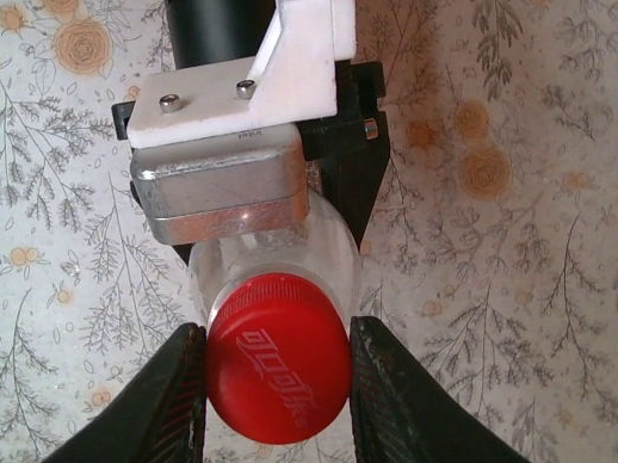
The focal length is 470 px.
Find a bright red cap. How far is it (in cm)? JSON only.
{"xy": [277, 375], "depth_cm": 8.9}
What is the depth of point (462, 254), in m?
0.34
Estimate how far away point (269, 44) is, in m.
0.11
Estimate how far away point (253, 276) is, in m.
0.10
